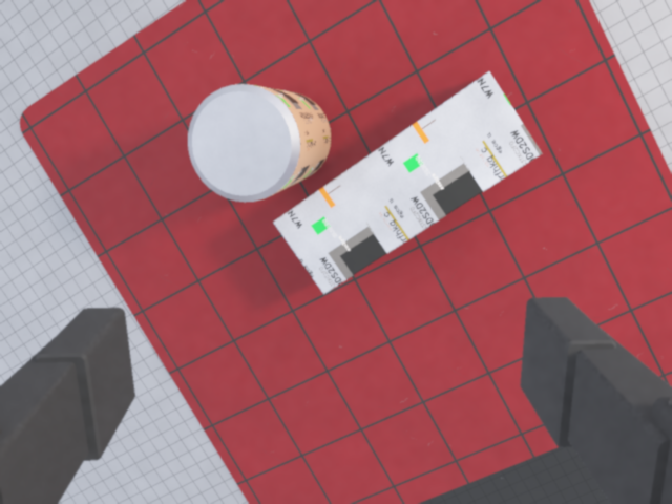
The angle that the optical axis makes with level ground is 75°.
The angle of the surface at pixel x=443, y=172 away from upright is 90°.
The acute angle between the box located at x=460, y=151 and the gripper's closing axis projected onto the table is 34°.
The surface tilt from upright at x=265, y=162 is 90°.
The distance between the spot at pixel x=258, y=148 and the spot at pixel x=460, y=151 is 13 centimetres.
